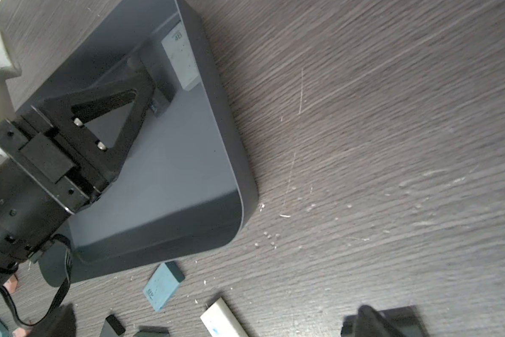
Find the depth of the dark grey eraser at (113, 329). Give it in m. Digits only.
0.315

Find the depth of the grey-blue eraser at (167, 278). Give it in m. Digits only.
0.264

How far left or right should I steer the arm to line up with the grey-blue eraser at (167, 278), in m?
0.051 left

Measure the sideways offset of the dark grey eraser at (113, 329) from the jaws. Give it in m.
0.119 left

Which one, up or down in the camera frame, makes the tool point straight at the dark grey eraser at (113, 329)?
down

